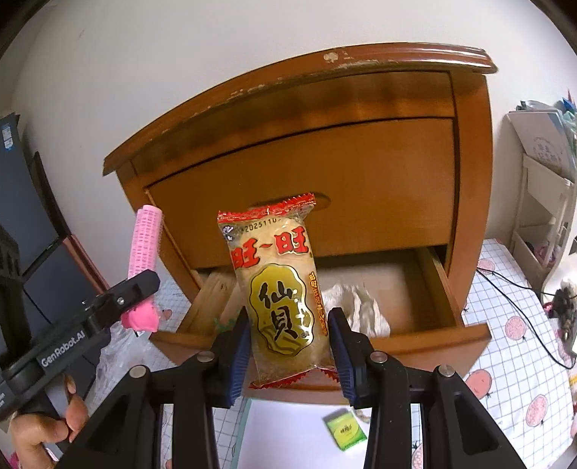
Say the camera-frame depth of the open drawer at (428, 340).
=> 14.8 centimetres.
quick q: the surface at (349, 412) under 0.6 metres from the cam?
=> Yes.
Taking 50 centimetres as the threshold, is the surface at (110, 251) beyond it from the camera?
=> Yes.
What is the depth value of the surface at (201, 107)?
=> 17.9 centimetres.
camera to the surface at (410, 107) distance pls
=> 16.8 centimetres.
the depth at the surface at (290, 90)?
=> 18.3 centimetres.
